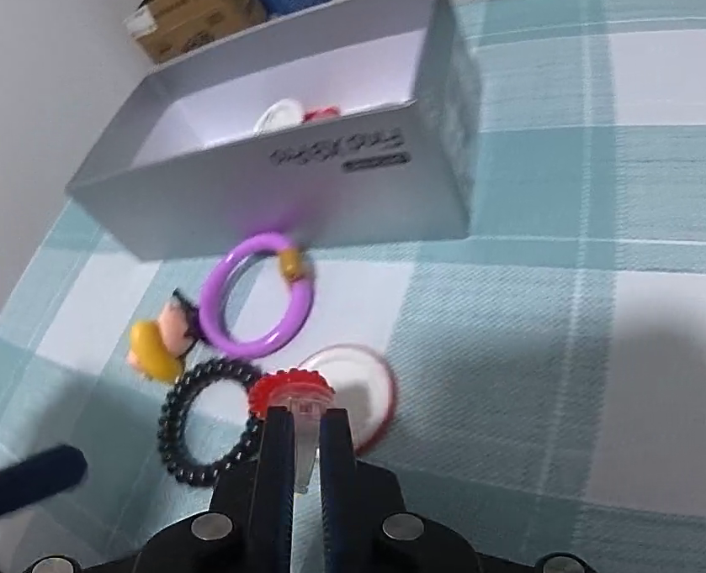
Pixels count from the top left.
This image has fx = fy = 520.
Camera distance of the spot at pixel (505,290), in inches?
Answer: approx. 6.7 in
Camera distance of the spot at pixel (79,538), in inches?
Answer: approx. 7.0 in
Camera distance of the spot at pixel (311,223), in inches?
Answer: approx. 8.0 in
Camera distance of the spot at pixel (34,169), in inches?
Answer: approx. 37.2 in
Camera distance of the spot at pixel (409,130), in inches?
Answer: approx. 5.9 in
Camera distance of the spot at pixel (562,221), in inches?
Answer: approx. 6.8 in
